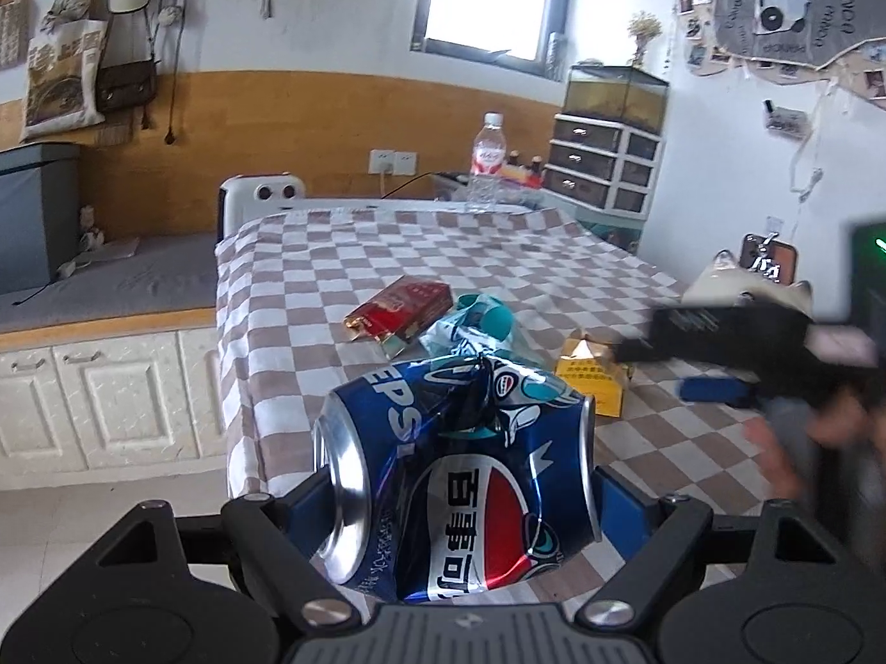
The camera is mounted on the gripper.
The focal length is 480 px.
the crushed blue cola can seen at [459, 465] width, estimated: 6.9 centimetres
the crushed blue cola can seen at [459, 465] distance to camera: 12.9 centimetres
